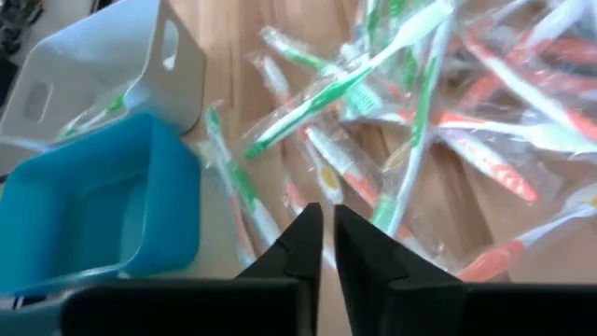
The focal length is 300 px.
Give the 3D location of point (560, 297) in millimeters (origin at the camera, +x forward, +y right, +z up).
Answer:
(34, 30, -15)

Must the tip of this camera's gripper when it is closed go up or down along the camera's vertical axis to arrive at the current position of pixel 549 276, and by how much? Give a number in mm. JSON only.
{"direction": "down", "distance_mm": 41}

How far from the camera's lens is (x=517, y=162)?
184 millimetres

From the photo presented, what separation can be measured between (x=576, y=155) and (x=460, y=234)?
0.252 feet

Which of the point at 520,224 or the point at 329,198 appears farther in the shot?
the point at 329,198

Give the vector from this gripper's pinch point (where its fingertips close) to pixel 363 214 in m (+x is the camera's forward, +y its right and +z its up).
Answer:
(0.111, 0.036, -0.012)

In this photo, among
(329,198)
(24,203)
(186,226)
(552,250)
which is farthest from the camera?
(24,203)

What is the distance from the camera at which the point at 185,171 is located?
0.898 ft

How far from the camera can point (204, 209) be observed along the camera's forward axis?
0.281m

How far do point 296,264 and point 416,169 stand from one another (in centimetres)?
16.1

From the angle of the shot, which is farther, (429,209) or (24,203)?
(24,203)

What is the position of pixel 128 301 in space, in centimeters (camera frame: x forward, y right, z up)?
(3.4, -2.0, -1.5)

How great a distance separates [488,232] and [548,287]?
0.180 meters

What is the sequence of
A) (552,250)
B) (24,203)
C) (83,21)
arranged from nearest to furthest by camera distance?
1. (552,250)
2. (24,203)
3. (83,21)

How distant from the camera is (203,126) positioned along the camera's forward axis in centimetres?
32.4

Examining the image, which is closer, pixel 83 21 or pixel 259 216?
pixel 259 216

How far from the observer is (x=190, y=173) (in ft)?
0.930

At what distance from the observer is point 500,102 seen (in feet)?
0.661

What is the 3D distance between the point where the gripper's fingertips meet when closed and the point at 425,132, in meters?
0.129

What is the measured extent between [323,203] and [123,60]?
33.4cm

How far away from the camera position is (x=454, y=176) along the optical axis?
8.27 inches

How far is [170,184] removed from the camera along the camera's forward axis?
24.8 centimetres

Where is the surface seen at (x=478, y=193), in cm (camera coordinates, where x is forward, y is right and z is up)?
(20.0, 11.9, -1.5)

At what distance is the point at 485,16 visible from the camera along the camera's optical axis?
21.7 cm

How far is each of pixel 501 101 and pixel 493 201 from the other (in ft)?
0.221

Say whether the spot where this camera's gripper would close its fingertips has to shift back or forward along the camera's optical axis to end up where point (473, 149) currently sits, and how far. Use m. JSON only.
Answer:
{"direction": "forward", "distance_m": 0.077}

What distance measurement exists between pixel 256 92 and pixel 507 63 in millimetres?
216
